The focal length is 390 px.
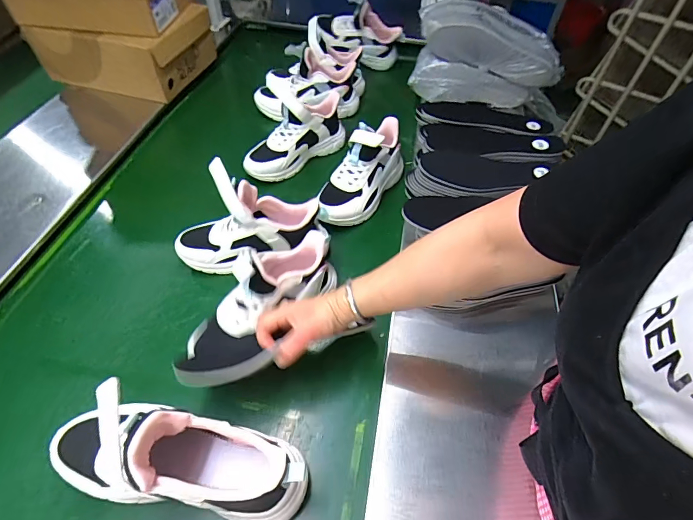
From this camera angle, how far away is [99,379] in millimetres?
495

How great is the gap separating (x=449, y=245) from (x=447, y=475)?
0.835ft

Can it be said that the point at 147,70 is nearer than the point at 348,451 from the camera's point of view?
No

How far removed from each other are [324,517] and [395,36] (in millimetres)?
1081

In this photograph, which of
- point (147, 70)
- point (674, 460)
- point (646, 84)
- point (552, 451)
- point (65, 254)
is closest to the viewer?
point (674, 460)

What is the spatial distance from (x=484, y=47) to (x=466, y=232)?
0.629 metres

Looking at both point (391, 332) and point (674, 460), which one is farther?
point (391, 332)

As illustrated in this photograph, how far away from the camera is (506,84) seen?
84.3 cm

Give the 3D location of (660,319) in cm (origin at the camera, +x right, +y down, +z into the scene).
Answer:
(15.1, 2.9, 18.3)

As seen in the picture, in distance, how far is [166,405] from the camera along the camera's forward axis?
468 millimetres

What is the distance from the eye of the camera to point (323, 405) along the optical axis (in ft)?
1.603

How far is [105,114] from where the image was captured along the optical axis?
35.63 inches

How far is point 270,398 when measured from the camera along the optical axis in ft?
1.630

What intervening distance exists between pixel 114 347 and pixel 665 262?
0.593 metres

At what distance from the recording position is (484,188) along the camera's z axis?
2.034 ft

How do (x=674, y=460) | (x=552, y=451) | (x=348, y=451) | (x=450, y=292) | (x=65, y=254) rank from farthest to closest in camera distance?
(x=65, y=254), (x=348, y=451), (x=450, y=292), (x=552, y=451), (x=674, y=460)

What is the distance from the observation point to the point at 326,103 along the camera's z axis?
2.628 feet

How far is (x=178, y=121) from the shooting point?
0.895 metres

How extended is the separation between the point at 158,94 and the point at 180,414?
2.541 ft

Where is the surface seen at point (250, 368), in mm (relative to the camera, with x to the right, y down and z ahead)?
(-101, 115, 408)

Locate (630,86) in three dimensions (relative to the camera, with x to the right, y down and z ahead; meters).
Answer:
(0.953, -0.579, 1.298)

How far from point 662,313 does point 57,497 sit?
1.891 feet

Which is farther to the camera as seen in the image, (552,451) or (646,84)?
(646,84)
